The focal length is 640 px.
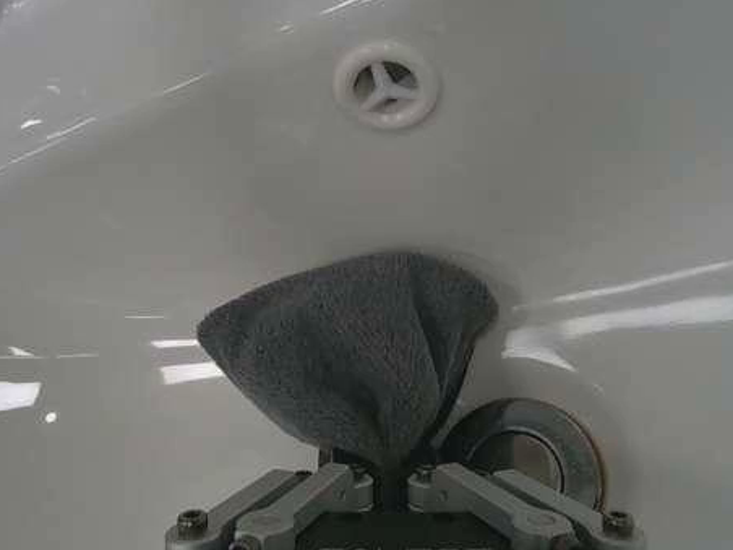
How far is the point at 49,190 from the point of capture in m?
0.227

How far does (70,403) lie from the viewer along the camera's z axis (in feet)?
0.891

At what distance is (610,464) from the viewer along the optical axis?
0.692 ft

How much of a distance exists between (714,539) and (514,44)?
0.543ft

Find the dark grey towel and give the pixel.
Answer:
(355, 348)

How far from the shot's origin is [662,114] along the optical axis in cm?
17.9

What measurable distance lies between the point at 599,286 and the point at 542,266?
0.066 feet

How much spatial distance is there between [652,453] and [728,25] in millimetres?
130

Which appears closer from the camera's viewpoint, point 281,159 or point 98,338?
point 281,159

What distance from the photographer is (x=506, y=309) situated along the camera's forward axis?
231 mm

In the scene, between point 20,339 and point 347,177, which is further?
point 20,339

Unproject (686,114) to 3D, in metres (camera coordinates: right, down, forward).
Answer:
(0.088, -0.044, 0.178)

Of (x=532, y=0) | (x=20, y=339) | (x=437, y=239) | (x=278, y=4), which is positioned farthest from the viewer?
(x=20, y=339)

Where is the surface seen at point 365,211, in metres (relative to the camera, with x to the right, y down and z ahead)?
(-0.001, -0.021, 0.217)

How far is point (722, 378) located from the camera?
20.5 centimetres

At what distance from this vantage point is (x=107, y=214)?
23.2 centimetres

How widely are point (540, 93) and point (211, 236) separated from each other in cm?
12.5

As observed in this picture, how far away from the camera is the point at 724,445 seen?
20.2 cm

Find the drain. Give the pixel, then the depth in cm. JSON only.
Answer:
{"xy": [526, 448], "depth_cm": 22.1}
